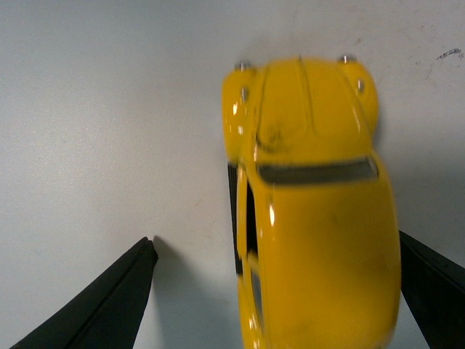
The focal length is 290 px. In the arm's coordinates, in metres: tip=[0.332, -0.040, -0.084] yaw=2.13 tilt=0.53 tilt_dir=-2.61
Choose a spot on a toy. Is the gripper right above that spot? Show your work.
Toy: at (312, 211)
Where the gripper would land: (255, 242)
Gap right in the image ≈ 0.010 m
Gap up in the image ≈ 0.015 m
Image right, in the arm's axes = (cos(yaw), sin(yaw)) = (cos(2.13), sin(2.13)) = (-0.531, 0.848)
Image up, in the arm's axes = (-sin(yaw), cos(yaw)) = (-0.848, -0.531)
Move = gap right × image right + gap up × image up = 0.010 × (-0.531, 0.848) + 0.015 × (-0.848, -0.531) = (-0.018, 0.001) m
New position = tip + move = (0.332, -0.040) + (-0.018, 0.001) = (0.314, -0.039) m
Length of the move = √((-0.018)² + 0.001²) = 0.018 m
Lined up (within 0.02 m)? 0.018 < 0.02, so yes
